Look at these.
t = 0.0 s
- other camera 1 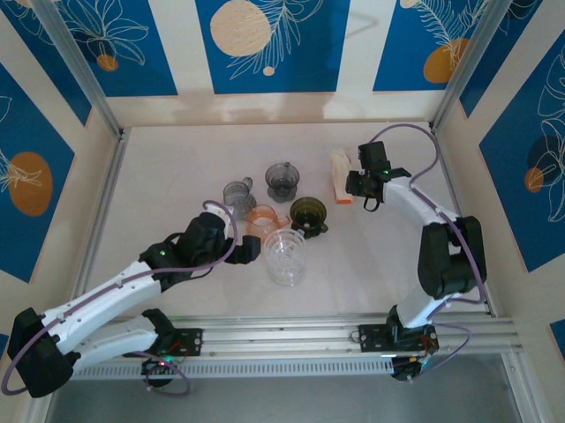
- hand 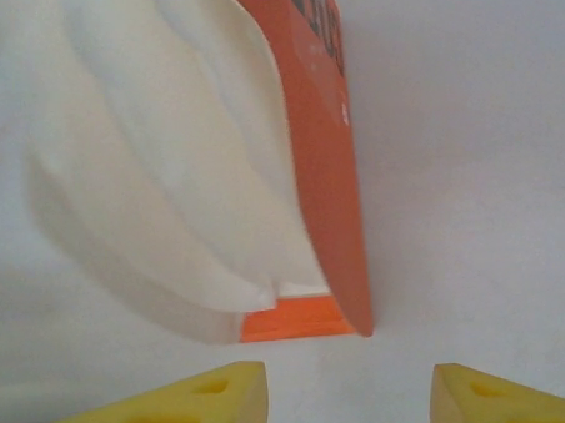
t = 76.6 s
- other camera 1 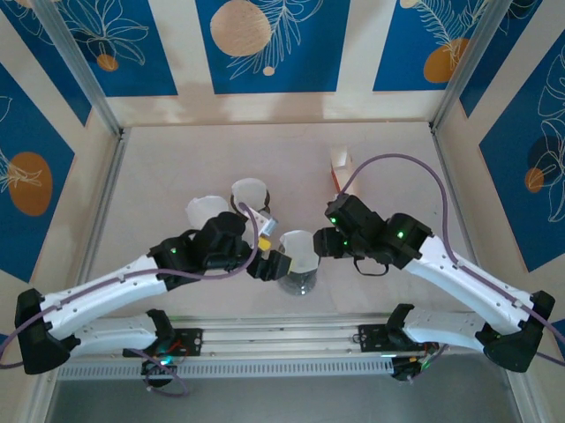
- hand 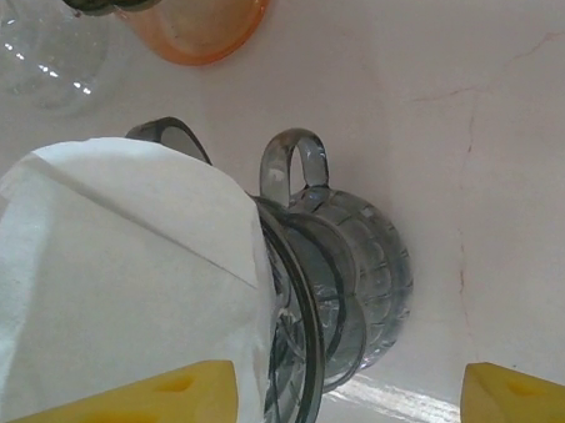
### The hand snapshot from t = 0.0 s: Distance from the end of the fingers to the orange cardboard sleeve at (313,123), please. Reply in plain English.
About 6.9 centimetres straight-line.

